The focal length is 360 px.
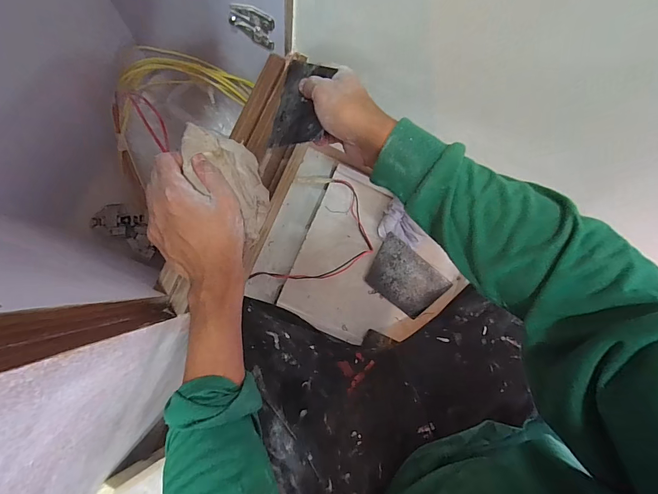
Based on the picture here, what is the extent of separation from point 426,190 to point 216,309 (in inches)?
8.93

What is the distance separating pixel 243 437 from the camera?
1.056ft

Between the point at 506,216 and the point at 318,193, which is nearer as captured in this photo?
the point at 506,216

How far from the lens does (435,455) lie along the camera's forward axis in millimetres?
453

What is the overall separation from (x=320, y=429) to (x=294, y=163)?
1.328ft

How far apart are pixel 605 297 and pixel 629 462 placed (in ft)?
0.34

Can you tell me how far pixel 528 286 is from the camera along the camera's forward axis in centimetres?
29.8

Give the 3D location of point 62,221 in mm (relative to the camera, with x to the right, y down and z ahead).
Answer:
(-416, -40, 563)

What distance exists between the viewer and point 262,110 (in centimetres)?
43.8

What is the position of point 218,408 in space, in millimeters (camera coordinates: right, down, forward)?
(-96, 140, 313)

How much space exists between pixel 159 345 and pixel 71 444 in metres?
0.13

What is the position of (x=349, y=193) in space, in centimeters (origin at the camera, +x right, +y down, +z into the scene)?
(3.8, -9.7, 66.0)

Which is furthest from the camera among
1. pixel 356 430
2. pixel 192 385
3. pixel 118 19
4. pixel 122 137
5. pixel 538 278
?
pixel 122 137

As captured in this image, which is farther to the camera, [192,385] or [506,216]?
[192,385]

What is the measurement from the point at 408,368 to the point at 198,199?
1.189 feet

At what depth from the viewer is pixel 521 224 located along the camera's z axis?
0.945 ft

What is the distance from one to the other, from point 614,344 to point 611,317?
0.074 feet

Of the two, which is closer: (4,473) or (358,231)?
(4,473)

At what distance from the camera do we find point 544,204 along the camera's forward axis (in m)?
0.29

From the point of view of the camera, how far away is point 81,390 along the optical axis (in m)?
0.24

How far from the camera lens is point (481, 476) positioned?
0.35 meters

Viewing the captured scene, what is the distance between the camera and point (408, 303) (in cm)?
65.8

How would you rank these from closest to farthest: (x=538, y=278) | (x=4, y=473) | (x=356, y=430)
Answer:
(x=4, y=473), (x=538, y=278), (x=356, y=430)
